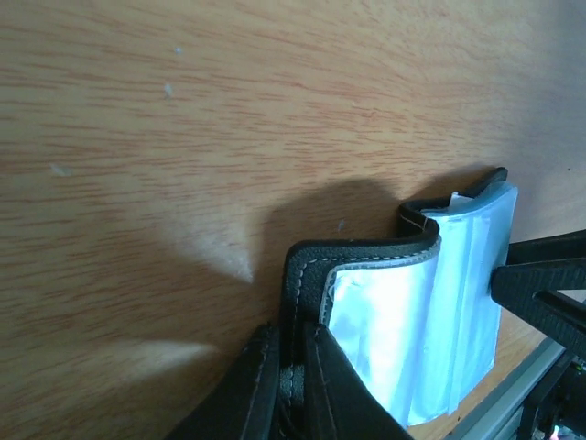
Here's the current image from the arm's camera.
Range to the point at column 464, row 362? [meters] Around 0.158 m.
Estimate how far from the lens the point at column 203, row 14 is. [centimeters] The point at column 203, row 14 sits about 6.7 cm away.
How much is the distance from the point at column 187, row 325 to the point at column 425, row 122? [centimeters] Looks like 10.0 cm.
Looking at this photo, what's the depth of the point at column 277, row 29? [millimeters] Estimated at 78 mm.
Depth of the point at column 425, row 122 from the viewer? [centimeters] That's 12.3 cm.
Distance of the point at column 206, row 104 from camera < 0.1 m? Yes
